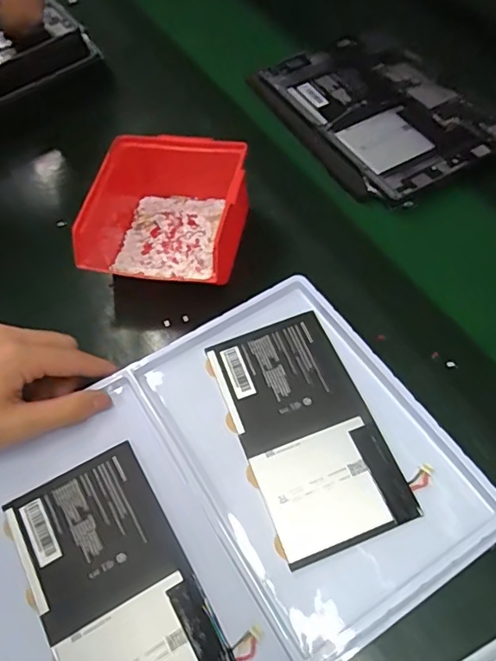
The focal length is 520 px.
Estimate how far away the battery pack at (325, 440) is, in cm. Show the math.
Endpoints: (266, 326), (355, 545)
True span ~ 16.7 cm
Span in pixels = sqrt((355 - 266)**2 + (545 - 326)**2) = 236 px
Depth = focal length * true span / span in pixels = 520 * 16.7 / 236 = 36.8 cm
